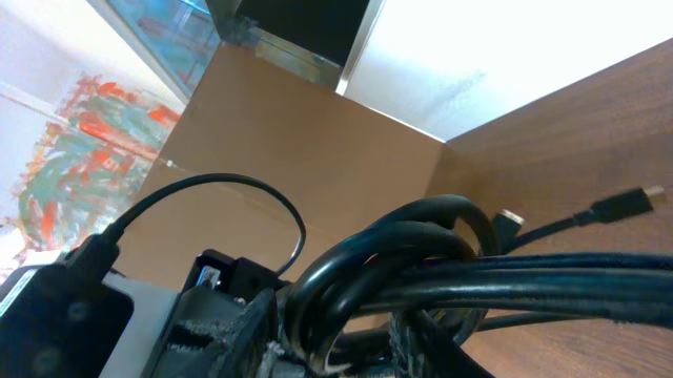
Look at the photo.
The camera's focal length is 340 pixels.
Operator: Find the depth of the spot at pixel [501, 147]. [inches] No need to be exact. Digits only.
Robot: 29
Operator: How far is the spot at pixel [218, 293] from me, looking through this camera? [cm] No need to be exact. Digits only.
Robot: 16
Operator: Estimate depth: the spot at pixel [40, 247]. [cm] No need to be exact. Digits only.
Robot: 236
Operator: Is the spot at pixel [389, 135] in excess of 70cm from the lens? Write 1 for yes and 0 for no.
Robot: 1
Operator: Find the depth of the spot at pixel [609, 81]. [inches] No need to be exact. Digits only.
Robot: 20
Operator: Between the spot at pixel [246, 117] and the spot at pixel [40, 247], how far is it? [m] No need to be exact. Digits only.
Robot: 2.31
